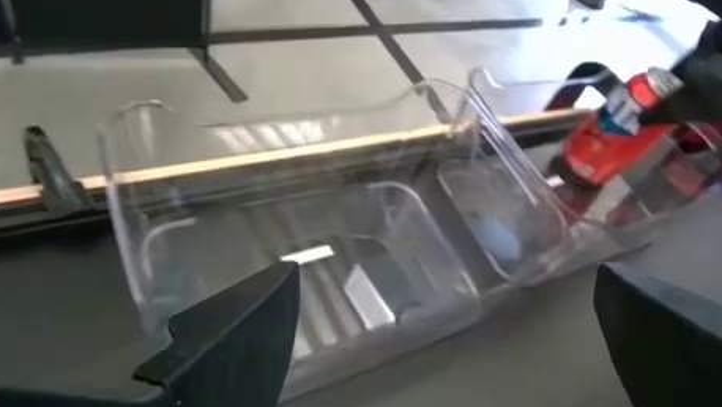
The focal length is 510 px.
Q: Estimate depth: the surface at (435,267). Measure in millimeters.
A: 412
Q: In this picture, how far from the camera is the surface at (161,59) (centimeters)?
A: 174.0
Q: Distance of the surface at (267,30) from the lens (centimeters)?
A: 200.2
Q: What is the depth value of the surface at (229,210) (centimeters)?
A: 39.7
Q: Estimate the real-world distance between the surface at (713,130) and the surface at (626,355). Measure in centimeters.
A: 53.1
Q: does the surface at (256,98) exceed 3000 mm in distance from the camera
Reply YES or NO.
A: NO
